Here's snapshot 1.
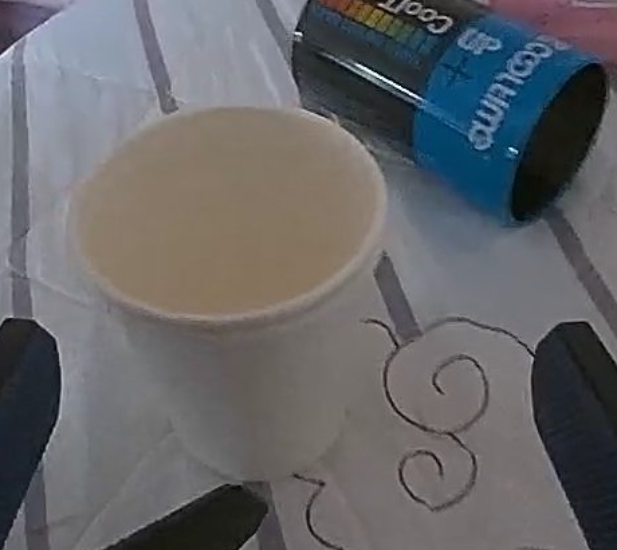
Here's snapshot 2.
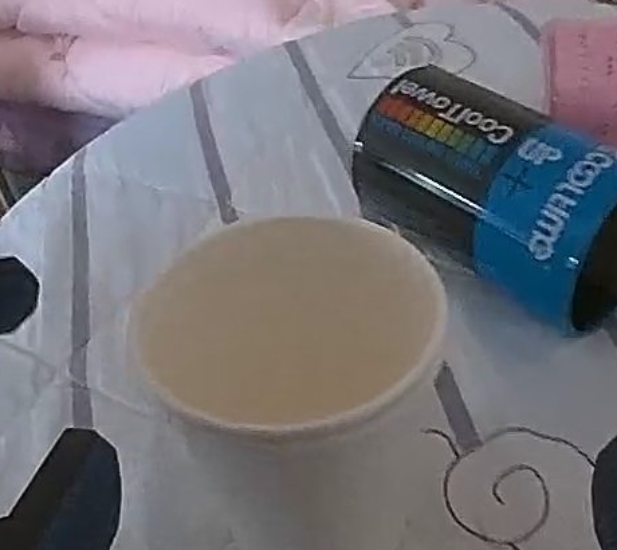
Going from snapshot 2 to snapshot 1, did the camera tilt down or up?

Down

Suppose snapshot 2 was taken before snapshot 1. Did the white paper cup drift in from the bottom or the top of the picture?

The bottom

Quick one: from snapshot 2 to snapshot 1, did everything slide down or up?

Up

